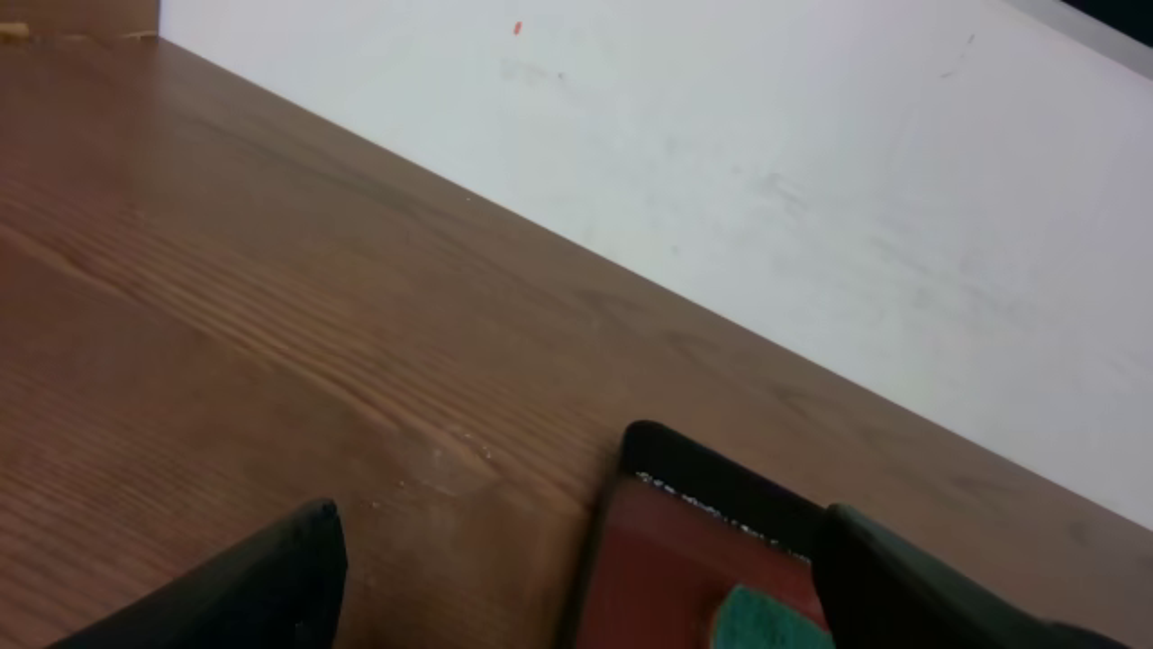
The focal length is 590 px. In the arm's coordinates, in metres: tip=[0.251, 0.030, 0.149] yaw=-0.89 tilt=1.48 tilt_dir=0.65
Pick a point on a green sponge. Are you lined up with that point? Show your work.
Green sponge: at (759, 622)
Spot straight below the gripper: below the picture
Offset right in the picture ≈ 0.150 m
Offset up in the picture ≈ 0.095 m
Picture right, in the arm's axes = (cos(yaw), sin(yaw)) = (cos(-0.89), sin(-0.89)) = (0.629, -0.777)
Picture up, in the arm's axes = (-sin(yaw), cos(yaw)) = (0.777, 0.629)
Move = offset right × picture right + offset up × picture up = 0.150 × (0.629, -0.777) + 0.095 × (0.777, 0.629) = (0.168, -0.057) m
Goal = tip + move = (0.251, 0.030) + (0.168, -0.057) = (0.419, -0.027) m
Distance to move = √(0.168² + (-0.057)²) = 0.177 m
Lined up (within 0.02 m)? 0.177 ≥ 0.02, so no
